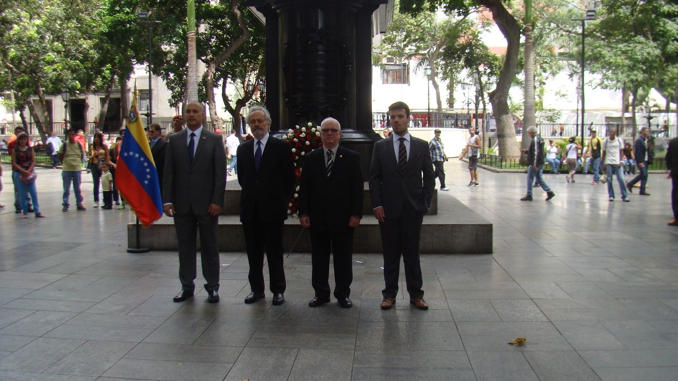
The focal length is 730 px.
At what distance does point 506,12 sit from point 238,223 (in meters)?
22.9

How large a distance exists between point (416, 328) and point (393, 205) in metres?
1.13

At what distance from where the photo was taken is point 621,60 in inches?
1247

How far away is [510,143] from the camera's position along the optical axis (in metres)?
32.4

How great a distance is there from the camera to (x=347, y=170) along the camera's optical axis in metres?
6.48

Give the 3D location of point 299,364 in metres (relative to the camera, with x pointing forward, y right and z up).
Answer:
(5.00, -0.27, -1.19)

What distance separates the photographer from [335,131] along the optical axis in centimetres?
643

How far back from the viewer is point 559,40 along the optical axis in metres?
53.0

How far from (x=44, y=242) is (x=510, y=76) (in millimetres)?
23601

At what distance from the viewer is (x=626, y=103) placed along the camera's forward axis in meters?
49.9

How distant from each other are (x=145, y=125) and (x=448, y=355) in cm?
4529

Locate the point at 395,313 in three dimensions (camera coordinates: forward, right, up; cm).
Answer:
(637, 49, -107)

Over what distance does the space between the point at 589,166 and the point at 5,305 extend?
23.2m

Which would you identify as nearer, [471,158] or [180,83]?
[471,158]

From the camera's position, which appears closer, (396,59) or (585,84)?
(585,84)

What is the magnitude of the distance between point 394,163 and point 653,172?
23.9 m

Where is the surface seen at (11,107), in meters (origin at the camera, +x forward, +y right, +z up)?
(47.33, -21.23, 5.36)

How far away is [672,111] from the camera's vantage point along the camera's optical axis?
5628 cm

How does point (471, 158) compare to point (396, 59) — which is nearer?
point (471, 158)

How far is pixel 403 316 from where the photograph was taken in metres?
6.26

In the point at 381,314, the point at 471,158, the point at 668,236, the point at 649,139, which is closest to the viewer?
the point at 381,314

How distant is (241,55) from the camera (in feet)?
110

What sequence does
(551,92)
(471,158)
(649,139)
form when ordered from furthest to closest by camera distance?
(551,92) > (649,139) > (471,158)
